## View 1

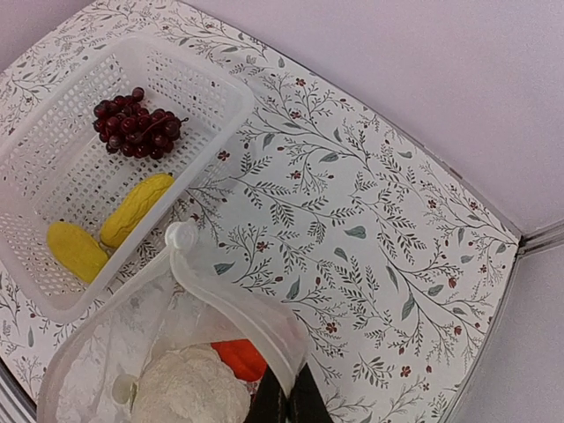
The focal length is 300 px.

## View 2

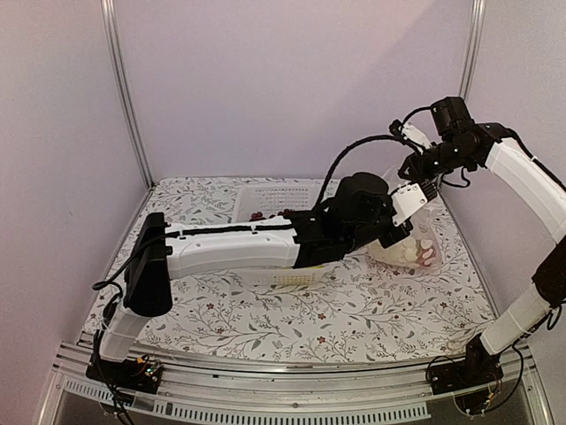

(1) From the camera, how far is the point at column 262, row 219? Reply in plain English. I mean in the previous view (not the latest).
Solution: 39.6 centimetres from the camera.
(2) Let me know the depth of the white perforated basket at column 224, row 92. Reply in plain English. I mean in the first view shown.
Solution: I'd estimate 35.5 centimetres.
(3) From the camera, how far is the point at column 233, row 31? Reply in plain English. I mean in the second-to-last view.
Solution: 52.0 centimetres, roughly.
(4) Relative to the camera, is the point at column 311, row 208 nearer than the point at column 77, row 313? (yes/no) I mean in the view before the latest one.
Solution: no
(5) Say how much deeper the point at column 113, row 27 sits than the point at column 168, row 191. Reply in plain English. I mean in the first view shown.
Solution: About 21.6 centimetres further away.
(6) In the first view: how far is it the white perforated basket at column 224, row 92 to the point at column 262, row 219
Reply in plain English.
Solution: It comes to 17.3 centimetres.
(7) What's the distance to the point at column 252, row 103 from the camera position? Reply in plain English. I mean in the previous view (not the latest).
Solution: The camera is 33.3 centimetres from the point at column 252, row 103.
